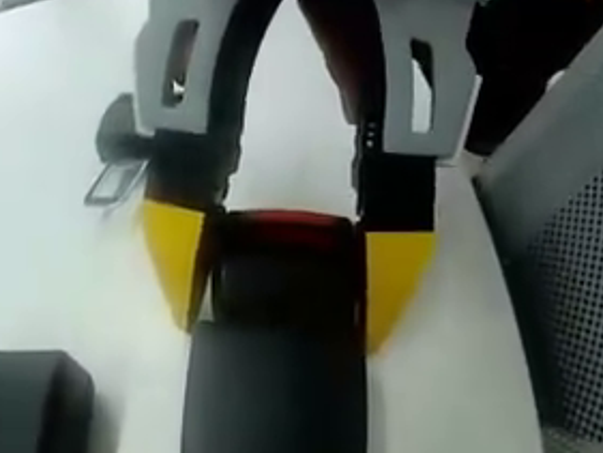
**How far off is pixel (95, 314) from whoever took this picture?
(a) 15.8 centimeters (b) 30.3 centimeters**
(a) 15.8 centimeters

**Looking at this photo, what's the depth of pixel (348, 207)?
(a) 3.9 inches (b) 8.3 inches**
(b) 8.3 inches

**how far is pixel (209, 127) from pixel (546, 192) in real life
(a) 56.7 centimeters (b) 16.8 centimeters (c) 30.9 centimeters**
(b) 16.8 centimeters

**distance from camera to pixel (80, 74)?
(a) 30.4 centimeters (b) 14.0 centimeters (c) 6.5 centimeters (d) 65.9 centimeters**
(a) 30.4 centimeters

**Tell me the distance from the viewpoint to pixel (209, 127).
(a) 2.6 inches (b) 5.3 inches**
(b) 5.3 inches

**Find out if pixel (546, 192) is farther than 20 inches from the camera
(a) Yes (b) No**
(b) No

